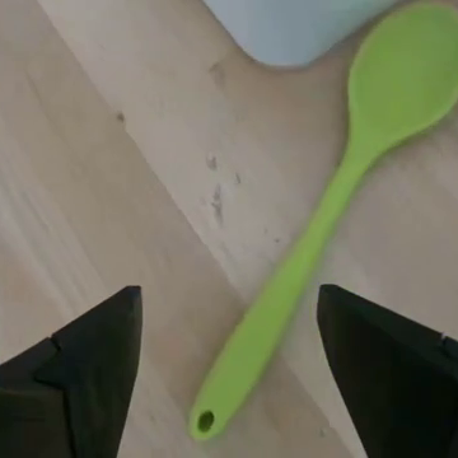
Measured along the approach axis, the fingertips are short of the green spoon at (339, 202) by 6.5 centimeters.
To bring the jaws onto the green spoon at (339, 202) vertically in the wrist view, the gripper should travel 0.8 centimeters up.
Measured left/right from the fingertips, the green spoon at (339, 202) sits 5.0 centimeters to the right.
